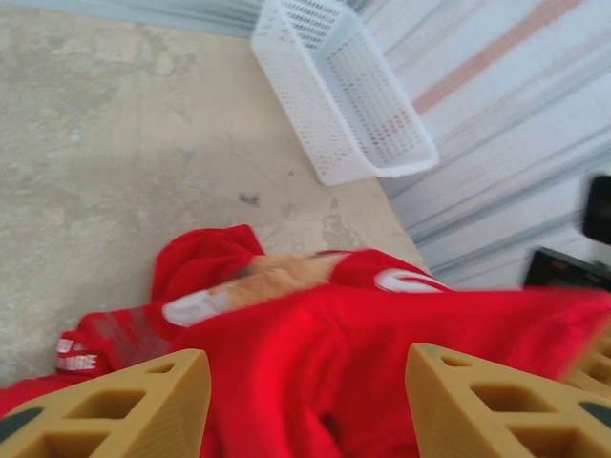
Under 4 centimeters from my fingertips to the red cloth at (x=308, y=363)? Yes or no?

no

